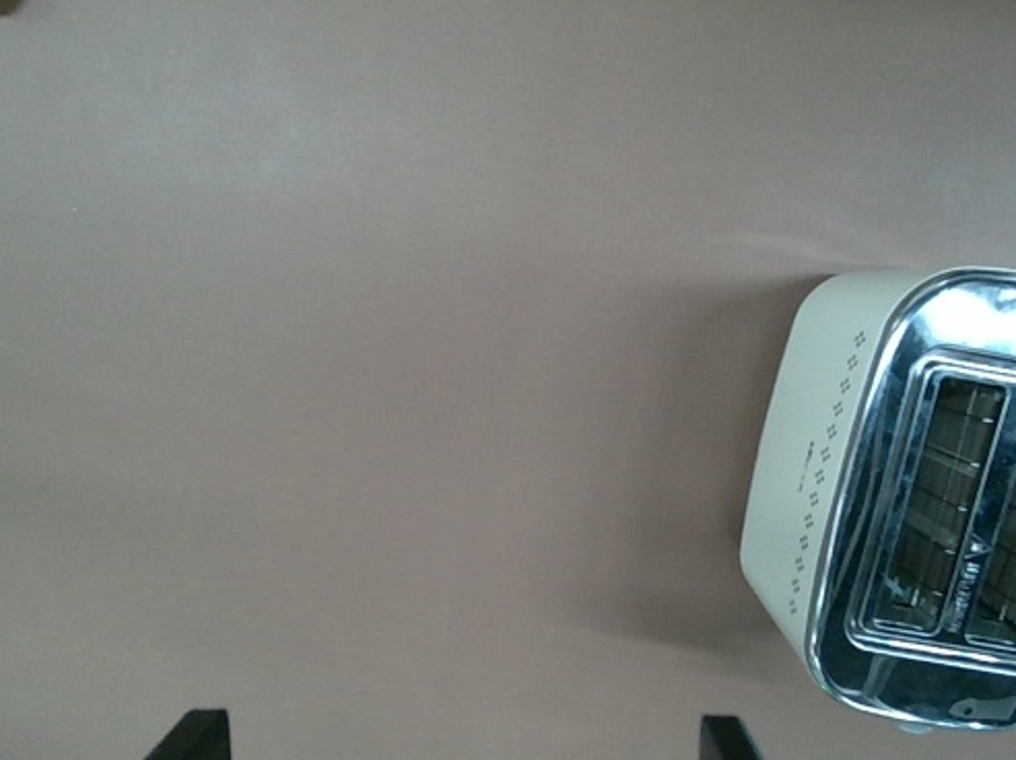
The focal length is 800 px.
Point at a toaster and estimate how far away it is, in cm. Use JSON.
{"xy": [961, 427], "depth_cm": 43.3}
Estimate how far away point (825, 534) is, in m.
0.429
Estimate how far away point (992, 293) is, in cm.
39.1
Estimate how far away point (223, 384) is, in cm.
59.0
